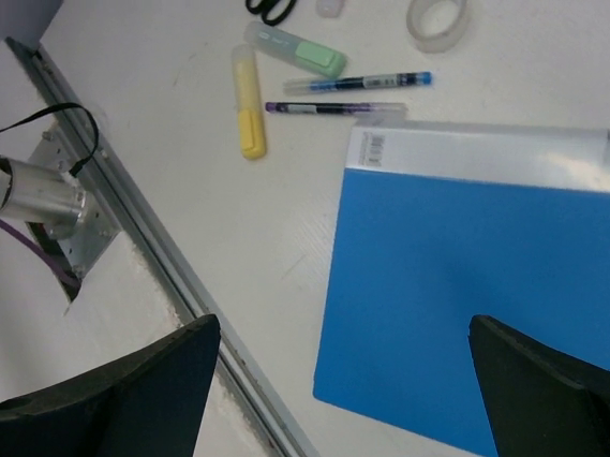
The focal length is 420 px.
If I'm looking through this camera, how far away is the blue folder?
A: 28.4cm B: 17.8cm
A: 28.4cm
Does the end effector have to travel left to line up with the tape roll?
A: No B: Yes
A: No
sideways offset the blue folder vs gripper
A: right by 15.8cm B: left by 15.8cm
A: right by 15.8cm
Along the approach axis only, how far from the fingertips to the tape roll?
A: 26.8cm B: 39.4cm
A: 26.8cm
